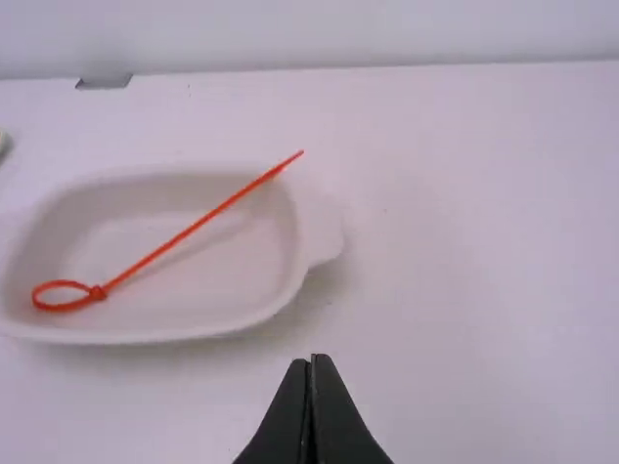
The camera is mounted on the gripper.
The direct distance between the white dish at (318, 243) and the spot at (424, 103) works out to 10.5 in.
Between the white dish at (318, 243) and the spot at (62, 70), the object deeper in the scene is the spot at (62, 70).
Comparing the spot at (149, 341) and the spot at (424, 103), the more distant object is the spot at (424, 103).
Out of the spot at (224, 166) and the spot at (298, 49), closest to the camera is the spot at (224, 166).
